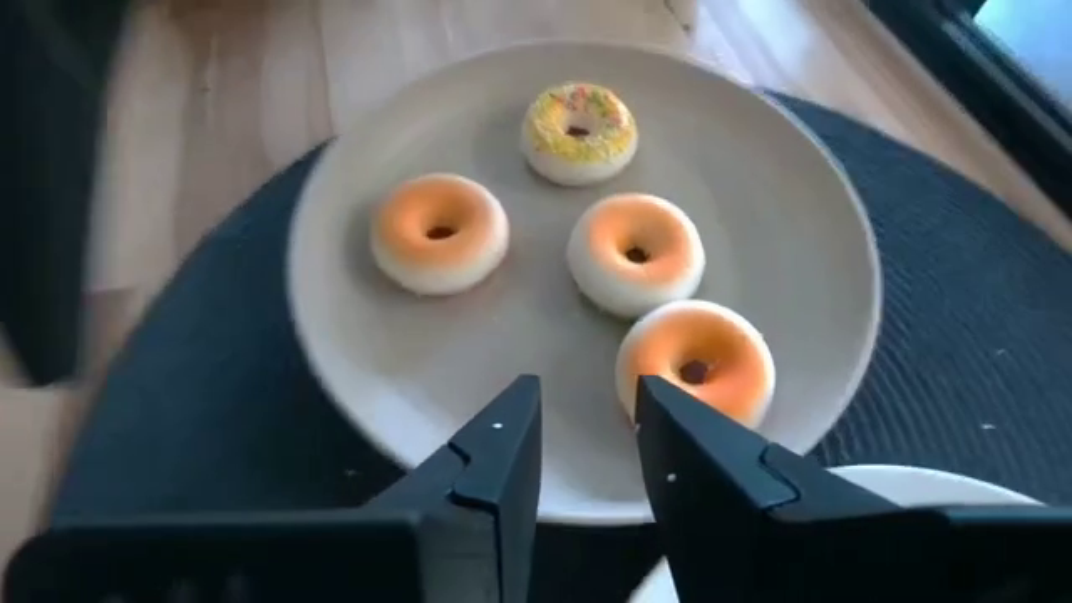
What would you say the width of the white-iced donut at column 441, row 226 is? Use inches.
1.9 in
Which is closer to the camera if you compare the white donut at column 578, row 128 and the white plate at column 414, row 357?
the white plate
How much jaw opening does the white donut at column 578, row 128 require? Use inches.
1.8 in
How far does the camera sit from the white-iced donut at column 441, row 226? Use inches.
7.8 in
